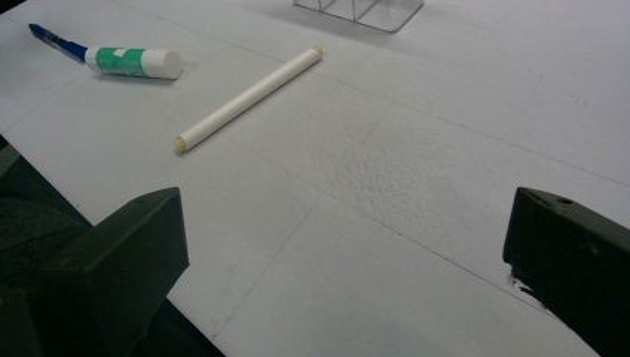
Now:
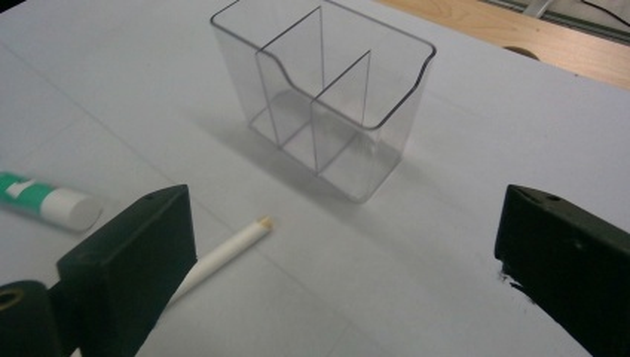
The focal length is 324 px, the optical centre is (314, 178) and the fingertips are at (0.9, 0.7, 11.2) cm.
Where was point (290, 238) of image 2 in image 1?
[338, 62]
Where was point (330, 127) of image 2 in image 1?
out of view
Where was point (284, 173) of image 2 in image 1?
[328, 27]
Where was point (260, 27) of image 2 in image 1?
out of view
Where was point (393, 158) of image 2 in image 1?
[416, 4]
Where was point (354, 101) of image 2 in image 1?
out of view
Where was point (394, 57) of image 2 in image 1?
out of view
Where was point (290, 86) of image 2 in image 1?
out of view
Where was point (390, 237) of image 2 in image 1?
[420, 50]
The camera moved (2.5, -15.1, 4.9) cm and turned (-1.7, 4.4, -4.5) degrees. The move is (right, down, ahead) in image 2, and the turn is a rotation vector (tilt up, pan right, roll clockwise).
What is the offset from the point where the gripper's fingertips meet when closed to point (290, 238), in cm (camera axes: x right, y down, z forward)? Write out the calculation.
Match in image 1: (338, 62)
Lens distortion: small
With the camera's turn undone = (338, 62) rotated by (1.7, -4.4, 4.5) degrees = (323, 53)
Disparity in y = 53 - 238 = -185 px
Pixels from centre = 53 - 178 = -125 px
Depth = (focal length * move down - pixels from centre * move ahead) / disparity = (324 * (-15.1) - (-125) * 4.9) / (-185) = (-4892.4 - (-612.5)) / (-185) = -4279.9 / (-185) = 23.1 cm
Right of the camera = (x - centre x) * depth / focal length = (290 - 314) * 23.1 / 324 = -1.7 cm
Down from the camera = (y - centre y) * depth / focal length = (238 - 178) * 23.1 / 324 = 4.3 cm
From the fingertips = (right, down, depth) - fingertips = (-1.7, 4.3, 23.1) - (0.9, 0.7, 11.2) = (-2.6, 3.6, 11.9) cm
If I closed now, would that point be between the fingertips? no
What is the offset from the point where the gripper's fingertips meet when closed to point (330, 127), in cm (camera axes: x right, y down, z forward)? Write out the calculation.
Match in image 1: out of view, so can't triangulate
Depth by eye ≈ 19.4 cm
Right of the camera = (x - centre x) * depth / focal length = (330 - 314) * 19.4 / 324 = 1.0 cm
Down from the camera = (y - centre y) * depth / focal length = (127 - 178) * 19.4 / 324 = -3.1 cm
From the fingertips = (right, down, depth) - fingertips = (1.0, -3.1, 19.4) - (0.9, 0.7, 11.2) = (0.1, -3.8, 8.2) cm
If I closed now, would that point be between the fingertips? no
